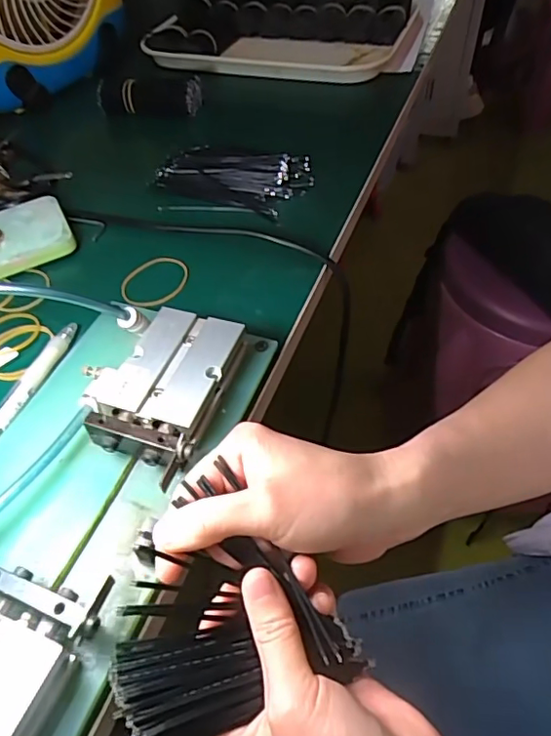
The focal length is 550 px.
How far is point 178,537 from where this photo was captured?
0.761ft

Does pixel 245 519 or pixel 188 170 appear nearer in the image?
pixel 245 519

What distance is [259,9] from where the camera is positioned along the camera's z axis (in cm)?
65.7

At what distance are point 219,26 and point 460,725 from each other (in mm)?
757

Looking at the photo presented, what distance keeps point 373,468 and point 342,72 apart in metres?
0.465

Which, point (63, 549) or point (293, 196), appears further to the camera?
point (293, 196)

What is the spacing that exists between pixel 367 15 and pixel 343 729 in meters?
0.685

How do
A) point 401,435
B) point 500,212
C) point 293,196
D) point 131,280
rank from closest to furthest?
1. point 131,280
2. point 293,196
3. point 500,212
4. point 401,435

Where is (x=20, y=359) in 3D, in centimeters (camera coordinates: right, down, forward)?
(-16.2, -0.5, 34.2)

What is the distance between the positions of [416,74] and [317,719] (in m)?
0.600

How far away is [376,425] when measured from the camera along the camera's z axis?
40.81 inches

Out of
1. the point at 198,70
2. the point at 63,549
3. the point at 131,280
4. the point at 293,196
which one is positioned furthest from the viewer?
the point at 198,70

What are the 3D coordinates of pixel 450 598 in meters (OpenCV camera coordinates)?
(0.139, 0.184, 0.449)

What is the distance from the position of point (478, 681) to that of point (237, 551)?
0.288 meters

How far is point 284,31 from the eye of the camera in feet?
2.148

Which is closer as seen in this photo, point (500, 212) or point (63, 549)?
point (63, 549)

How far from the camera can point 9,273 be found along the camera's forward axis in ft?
1.290

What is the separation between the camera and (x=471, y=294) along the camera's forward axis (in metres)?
0.753

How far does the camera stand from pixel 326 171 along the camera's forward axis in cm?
46.5

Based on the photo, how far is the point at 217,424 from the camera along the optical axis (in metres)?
0.296

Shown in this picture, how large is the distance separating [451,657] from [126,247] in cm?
40.0

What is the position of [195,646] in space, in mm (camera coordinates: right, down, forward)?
(-34, 116, 231)

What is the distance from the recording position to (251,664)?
233mm
